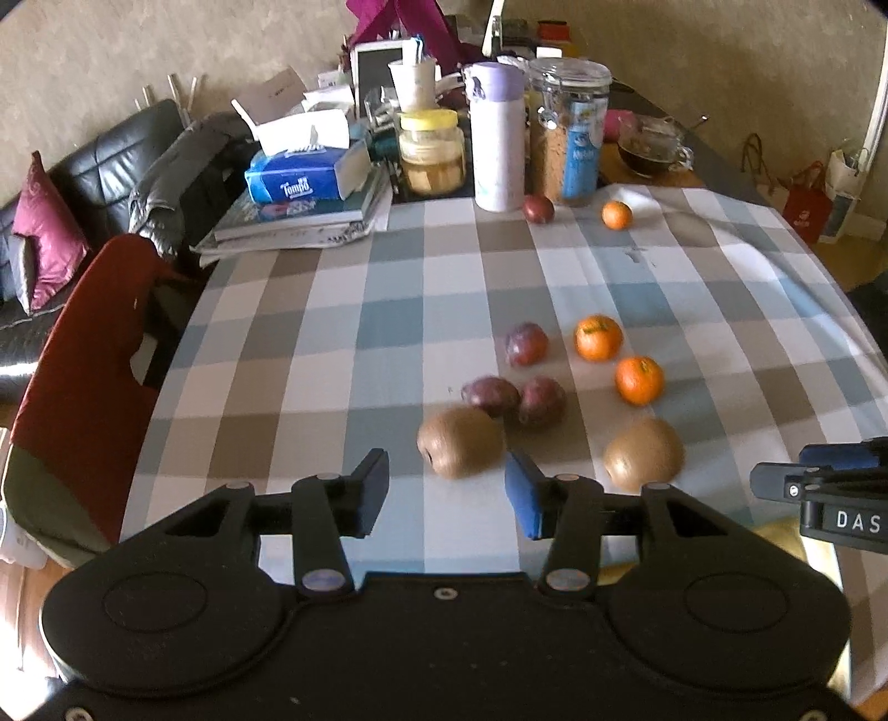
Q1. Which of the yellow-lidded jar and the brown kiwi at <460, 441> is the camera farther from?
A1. The yellow-lidded jar.

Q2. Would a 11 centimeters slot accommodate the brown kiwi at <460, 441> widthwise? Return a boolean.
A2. True

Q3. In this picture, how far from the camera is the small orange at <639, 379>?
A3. About 30.3 centimeters.

